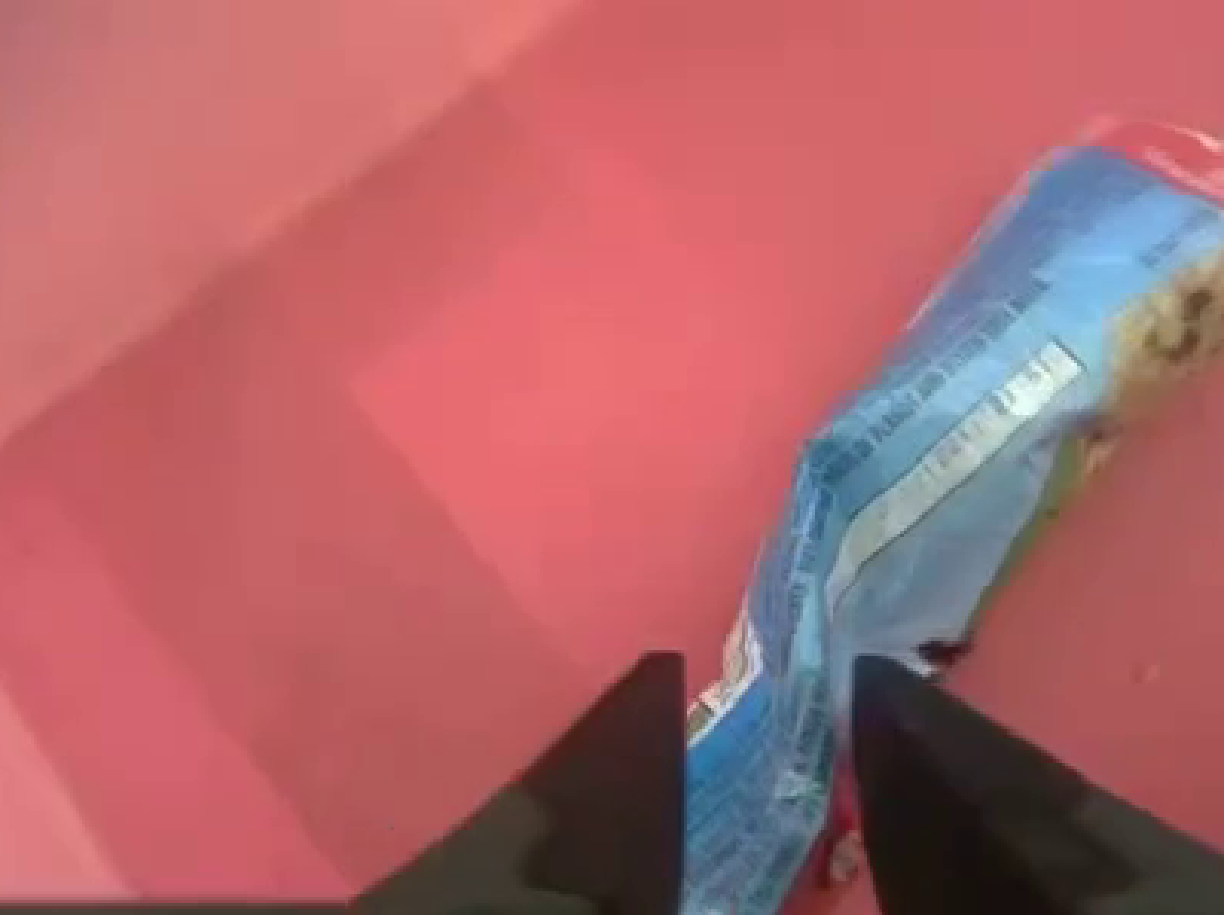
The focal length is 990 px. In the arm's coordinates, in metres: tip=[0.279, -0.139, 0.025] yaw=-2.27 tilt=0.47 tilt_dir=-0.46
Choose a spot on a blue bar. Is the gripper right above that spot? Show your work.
Blue bar: at (932, 520)
Where the gripper would land: (778, 715)
Gap right in the image ≈ 0.018 m
Gap up in the image ≈ 0.023 m
Image right, in the arm's axes = (cos(yaw), sin(yaw)) = (cos(-2.27), sin(-2.27)) = (-0.644, -0.765)
Image up, in the arm's axes = (-sin(yaw), cos(yaw)) = (0.765, -0.644)
Move = gap right × image right + gap up × image up = 0.018 × (-0.644, -0.765) + 0.023 × (0.765, -0.644) = (0.006, -0.029) m
Goal = tip + move = (0.279, -0.139) + (0.006, -0.029) = (0.285, -0.168) m
Distance to move = √(0.006² + (-0.029)²) = 0.030 m
Lined up (within 0.02 m)? 0.030 ≥ 0.02, so no
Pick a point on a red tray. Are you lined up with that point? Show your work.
Red tray: at (172, 367)
Where the gripper would land: (778, 715)
Gap right in the image ≈ -0.101 m
Gap up in the image ≈ 0.053 m
Image right, in the arm's axes = (cos(yaw), sin(yaw)) = (cos(-2.27), sin(-2.27)) = (-0.644, -0.765)
Image up, in the arm's axes = (-sin(yaw), cos(yaw)) = (0.765, -0.644)
Move = gap right × image right + gap up × image up = -0.101 × (-0.644, -0.765) + 0.053 × (0.765, -0.644) = (0.106, 0.043) m
Goal = tip + move = (0.279, -0.139) + (0.106, 0.043) = (0.385, -0.096) m
Distance to move = √(0.106² + 0.043²) = 0.114 m
Lined up (within 0.02 m)? 0.114 ≥ 0.02, so no
